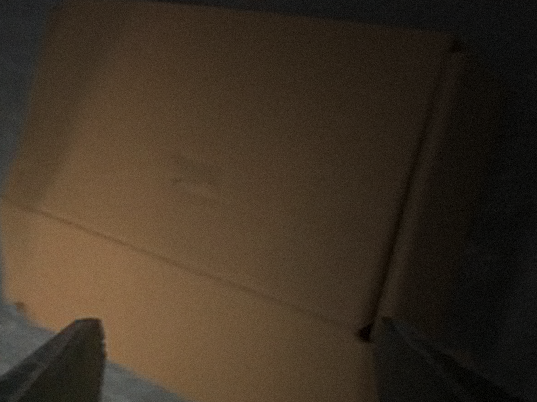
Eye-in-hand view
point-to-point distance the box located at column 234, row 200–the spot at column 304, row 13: 101 millimetres
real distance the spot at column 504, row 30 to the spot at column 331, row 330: 123 millimetres
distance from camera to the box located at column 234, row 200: 237 millimetres
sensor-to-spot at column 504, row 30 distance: 254 millimetres
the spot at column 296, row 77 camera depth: 234 millimetres
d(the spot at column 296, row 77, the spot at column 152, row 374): 117 millimetres
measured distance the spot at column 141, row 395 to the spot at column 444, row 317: 145 millimetres
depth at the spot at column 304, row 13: 298 millimetres
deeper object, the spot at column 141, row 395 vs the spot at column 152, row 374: the spot at column 141, row 395
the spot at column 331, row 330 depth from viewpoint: 212 millimetres
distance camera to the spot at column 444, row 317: 250 millimetres
